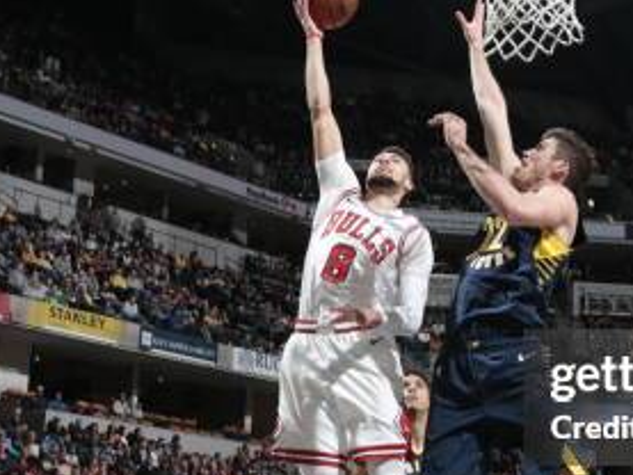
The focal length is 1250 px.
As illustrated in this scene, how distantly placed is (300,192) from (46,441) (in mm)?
14037

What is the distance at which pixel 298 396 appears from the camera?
16.5 ft

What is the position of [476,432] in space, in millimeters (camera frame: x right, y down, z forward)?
(613, 748, 4757)

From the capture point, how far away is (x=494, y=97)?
16.5ft

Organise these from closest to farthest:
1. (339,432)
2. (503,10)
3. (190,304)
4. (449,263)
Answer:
(339,432) → (503,10) → (190,304) → (449,263)

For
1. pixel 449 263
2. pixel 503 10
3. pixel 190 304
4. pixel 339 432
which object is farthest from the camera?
pixel 449 263

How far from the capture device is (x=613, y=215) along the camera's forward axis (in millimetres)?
37526

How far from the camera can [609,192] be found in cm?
3831

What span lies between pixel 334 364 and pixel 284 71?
34.4 m

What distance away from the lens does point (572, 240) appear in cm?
524

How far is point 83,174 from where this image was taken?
30607 millimetres

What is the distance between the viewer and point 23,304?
2446 cm

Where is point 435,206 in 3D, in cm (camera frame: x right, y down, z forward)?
(341, -89, 3573)

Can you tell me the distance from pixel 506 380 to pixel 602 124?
125 ft

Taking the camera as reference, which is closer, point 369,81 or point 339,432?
point 339,432

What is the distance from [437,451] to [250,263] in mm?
28598

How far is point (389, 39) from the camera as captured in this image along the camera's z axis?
132ft

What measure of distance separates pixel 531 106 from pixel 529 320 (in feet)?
120

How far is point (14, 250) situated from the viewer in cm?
2584

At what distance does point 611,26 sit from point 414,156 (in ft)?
26.6

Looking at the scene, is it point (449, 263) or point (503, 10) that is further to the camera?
point (449, 263)

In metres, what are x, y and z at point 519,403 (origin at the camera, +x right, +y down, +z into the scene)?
(0.79, 0.64, 4.81)

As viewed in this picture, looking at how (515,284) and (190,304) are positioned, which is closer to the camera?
(515,284)
